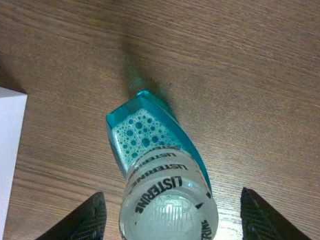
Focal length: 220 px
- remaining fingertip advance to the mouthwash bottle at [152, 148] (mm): 7
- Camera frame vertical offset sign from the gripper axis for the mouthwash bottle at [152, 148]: up
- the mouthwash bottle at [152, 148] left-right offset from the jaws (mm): left: 5
